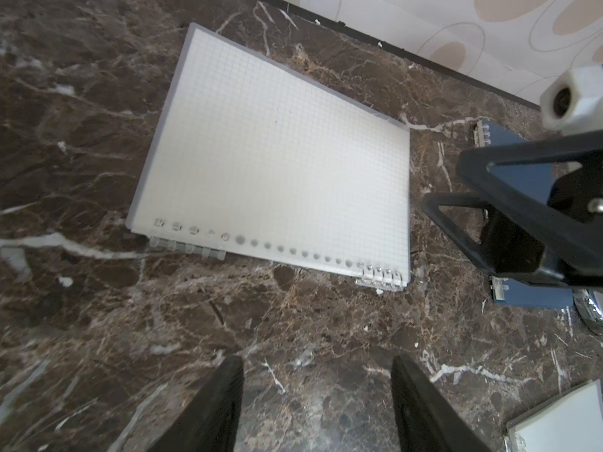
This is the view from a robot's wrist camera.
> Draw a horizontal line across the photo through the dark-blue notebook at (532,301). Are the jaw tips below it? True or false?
True.
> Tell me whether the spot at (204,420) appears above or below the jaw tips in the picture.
Below.
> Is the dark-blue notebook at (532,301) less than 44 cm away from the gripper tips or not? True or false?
True.
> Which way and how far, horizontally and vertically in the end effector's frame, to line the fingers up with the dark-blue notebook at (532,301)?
Right: 25.1 cm; down: 12.0 cm.
